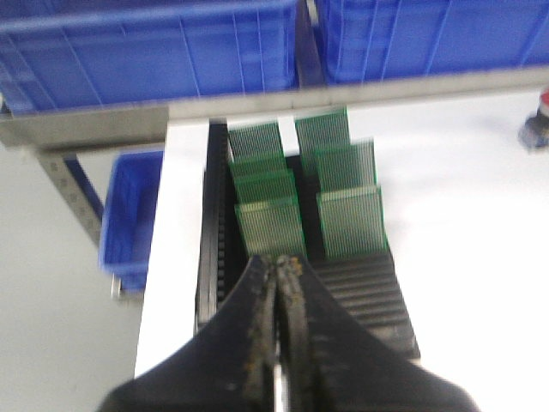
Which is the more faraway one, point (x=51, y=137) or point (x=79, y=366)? point (x=79, y=366)
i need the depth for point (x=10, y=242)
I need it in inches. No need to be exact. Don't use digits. fifty-five inches
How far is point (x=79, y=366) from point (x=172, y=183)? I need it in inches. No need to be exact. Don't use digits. thirty-three inches
